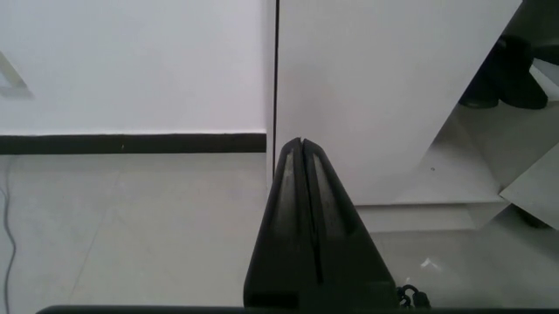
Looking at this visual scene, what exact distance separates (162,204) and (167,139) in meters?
0.153

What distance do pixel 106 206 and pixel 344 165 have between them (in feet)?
1.766

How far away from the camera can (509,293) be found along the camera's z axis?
564 millimetres

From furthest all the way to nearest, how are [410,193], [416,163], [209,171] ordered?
[209,171] > [410,193] > [416,163]

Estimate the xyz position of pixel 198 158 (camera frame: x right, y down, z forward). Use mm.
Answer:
(-196, -5, 717)

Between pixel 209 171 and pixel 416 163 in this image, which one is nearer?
pixel 416 163

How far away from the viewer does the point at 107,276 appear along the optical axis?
55.1 centimetres

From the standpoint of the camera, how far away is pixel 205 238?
602mm

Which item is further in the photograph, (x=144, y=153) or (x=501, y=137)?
(x=144, y=153)

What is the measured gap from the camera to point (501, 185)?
0.538 meters

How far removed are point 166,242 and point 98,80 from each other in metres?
0.357

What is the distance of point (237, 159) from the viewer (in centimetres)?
71.7

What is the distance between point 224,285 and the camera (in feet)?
1.798

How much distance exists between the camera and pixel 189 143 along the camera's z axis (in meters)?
0.691

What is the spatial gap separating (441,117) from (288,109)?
0.199m

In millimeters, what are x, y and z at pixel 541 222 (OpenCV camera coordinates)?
(619, 146, 652)

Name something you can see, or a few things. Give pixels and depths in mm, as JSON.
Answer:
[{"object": "tiled floor", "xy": [131, 228], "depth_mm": 610}, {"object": "dark baseboard", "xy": [131, 142], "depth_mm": 682}]

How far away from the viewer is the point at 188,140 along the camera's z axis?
68.5cm
